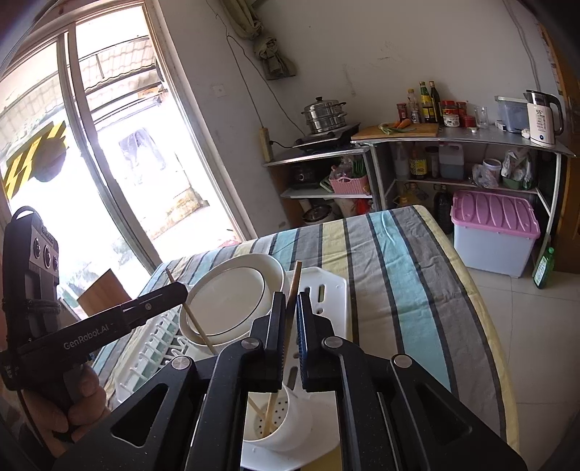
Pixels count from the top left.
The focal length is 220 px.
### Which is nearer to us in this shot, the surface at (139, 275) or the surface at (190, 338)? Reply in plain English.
Of the surface at (139, 275) and the surface at (190, 338), the camera is closer to the surface at (190, 338).

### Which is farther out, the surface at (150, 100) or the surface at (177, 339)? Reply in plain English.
Of the surface at (150, 100) and the surface at (177, 339), the one sitting further away is the surface at (150, 100).

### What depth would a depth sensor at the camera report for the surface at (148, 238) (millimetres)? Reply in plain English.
Seen from the camera, the surface at (148, 238) lies at a depth of 1061 millimeters.

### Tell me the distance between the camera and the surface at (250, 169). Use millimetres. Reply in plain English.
From the viewpoint of this photo, the surface at (250, 169) is 1379 millimeters away.

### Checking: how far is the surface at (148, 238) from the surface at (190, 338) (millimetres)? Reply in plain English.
distance from the surface at (148, 238) to the surface at (190, 338) is roughly 1067 millimeters

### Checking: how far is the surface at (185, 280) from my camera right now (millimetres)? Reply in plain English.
The distance from the camera to the surface at (185, 280) comes out to 495 millimeters.

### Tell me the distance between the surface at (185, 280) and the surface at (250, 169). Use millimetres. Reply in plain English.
The estimated distance from the surface at (250, 169) to the surface at (185, 280) is 1050 millimeters.

